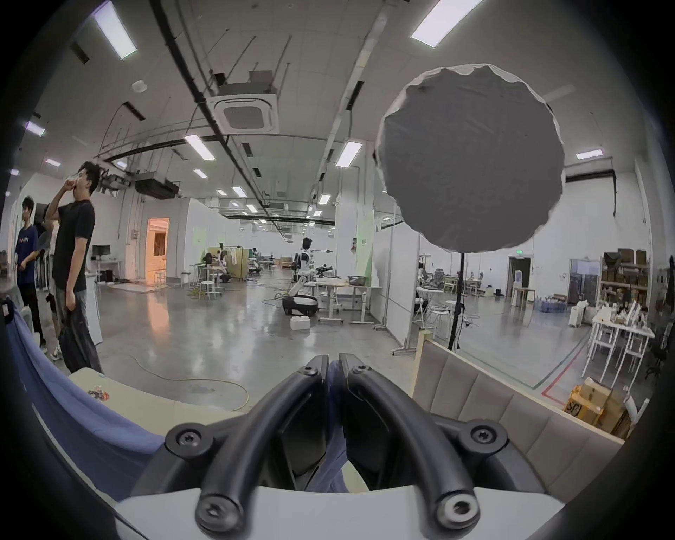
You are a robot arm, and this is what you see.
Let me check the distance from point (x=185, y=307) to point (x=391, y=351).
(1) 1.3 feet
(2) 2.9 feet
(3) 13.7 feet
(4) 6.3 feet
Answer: (3) 13.7 feet
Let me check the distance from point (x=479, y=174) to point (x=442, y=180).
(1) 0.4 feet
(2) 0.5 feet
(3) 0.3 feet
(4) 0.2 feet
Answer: (2) 0.5 feet
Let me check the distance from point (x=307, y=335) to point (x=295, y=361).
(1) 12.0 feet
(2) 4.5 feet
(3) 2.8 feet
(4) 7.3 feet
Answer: (3) 2.8 feet
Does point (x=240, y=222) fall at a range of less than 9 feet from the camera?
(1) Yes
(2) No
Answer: (2) No
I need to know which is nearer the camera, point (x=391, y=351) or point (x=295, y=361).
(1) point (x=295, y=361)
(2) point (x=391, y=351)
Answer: (1) point (x=295, y=361)
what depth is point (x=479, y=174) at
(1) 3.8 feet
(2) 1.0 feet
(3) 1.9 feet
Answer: (3) 1.9 feet
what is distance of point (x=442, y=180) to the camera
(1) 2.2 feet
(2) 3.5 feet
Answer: (1) 2.2 feet
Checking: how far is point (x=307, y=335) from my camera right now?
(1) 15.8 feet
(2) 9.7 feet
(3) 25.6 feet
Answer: (2) 9.7 feet
